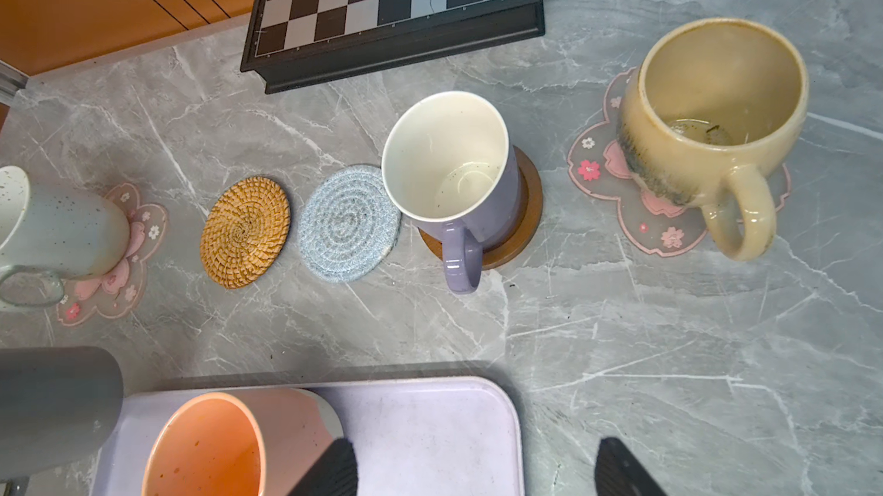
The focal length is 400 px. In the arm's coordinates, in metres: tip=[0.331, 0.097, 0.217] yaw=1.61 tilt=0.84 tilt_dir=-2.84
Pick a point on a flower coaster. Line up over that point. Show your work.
Flower coaster: at (666, 227)
Spot straight below the gripper: (550, 405)
Offset right in the picture ≈ 0.094 m
Offset up in the picture ≈ 0.116 m
Picture right, in the arm's axes = (cos(yaw), sin(yaw)) = (cos(1.61), sin(1.61)) = (-0.039, 0.999)
Picture up, in the arm's axes = (-sin(yaw), cos(yaw)) = (-0.999, -0.039)
Move = offset right × picture right + offset up × picture up = 0.094 × (-0.039, 0.999) + 0.116 × (-0.999, -0.039) = (-0.120, 0.089) m
Goal = tip + move = (0.331, 0.097) + (-0.120, 0.089) = (0.211, 0.186) m
Length of the move = √((-0.120)² + 0.089²) = 0.149 m
Lined up before the move (within 0.02 m)? 0.149 ≥ 0.02, so no
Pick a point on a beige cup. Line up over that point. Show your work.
Beige cup: at (717, 92)
Spot straight below the gripper: (550, 405)
Offset right in the picture ≈ 0.135 m
Offset up in the picture ≈ 0.196 m
Picture right, in the arm's axes = (cos(yaw), sin(yaw)) = (cos(1.61), sin(1.61)) = (-0.039, 0.999)
Picture up, in the arm's axes = (-sin(yaw), cos(yaw)) = (-0.999, -0.039)
Move = offset right × picture right + offset up × picture up = 0.135 × (-0.039, 0.999) + 0.196 × (-0.999, -0.039) = (-0.201, 0.127) m
Goal = tip + move = (0.331, 0.097) + (-0.201, 0.127) = (0.130, 0.224) m
Length of the move = √((-0.201)² + 0.127²) = 0.238 m
Lined up before the move (within 0.02 m)? 0.238 ≥ 0.02, so no
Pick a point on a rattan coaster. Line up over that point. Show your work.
Rattan coaster: at (247, 222)
Spot straight below the gripper: (550, 405)
Offset right in the picture ≈ -0.288 m
Offset up in the picture ≈ 0.158 m
Picture right, in the arm's axes = (cos(yaw), sin(yaw)) = (cos(1.61), sin(1.61)) = (-0.039, 0.999)
Picture up, in the arm's axes = (-sin(yaw), cos(yaw)) = (-0.999, -0.039)
Move = offset right × picture right + offset up × picture up = -0.288 × (-0.039, 0.999) + 0.158 × (-0.999, -0.039) = (-0.147, -0.294) m
Goal = tip + move = (0.331, 0.097) + (-0.147, -0.294) = (0.184, -0.197) m
Length of the move = √((-0.147)² + (-0.294)²) = 0.329 m
Lined up before the move (within 0.02 m)? 0.329 ≥ 0.02, so no
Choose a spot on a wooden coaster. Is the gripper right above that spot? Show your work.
Wooden coaster: at (509, 249)
Spot straight below the gripper: (550, 405)
Offset right in the picture ≈ -0.024 m
Offset up in the picture ≈ 0.108 m
Picture right, in the arm's axes = (cos(yaw), sin(yaw)) = (cos(1.61), sin(1.61)) = (-0.039, 0.999)
Picture up, in the arm's axes = (-sin(yaw), cos(yaw)) = (-0.999, -0.039)
Move = offset right × picture right + offset up × picture up = -0.024 × (-0.039, 0.999) + 0.108 × (-0.999, -0.039) = (-0.107, -0.028) m
Goal = tip + move = (0.331, 0.097) + (-0.107, -0.028) = (0.224, 0.069) m
Length of the move = √((-0.107)² + (-0.028)²) = 0.111 m
Lined up (within 0.02 m)? 0.111 ≥ 0.02, so no
